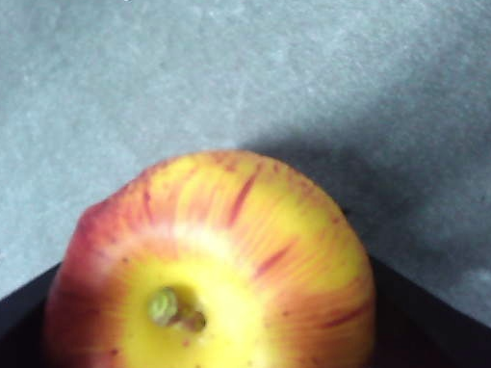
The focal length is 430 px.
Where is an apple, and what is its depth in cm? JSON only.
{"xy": [219, 282], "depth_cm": 7.4}
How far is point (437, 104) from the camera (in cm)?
12.6
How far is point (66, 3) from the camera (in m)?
0.15
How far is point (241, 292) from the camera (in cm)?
7.3
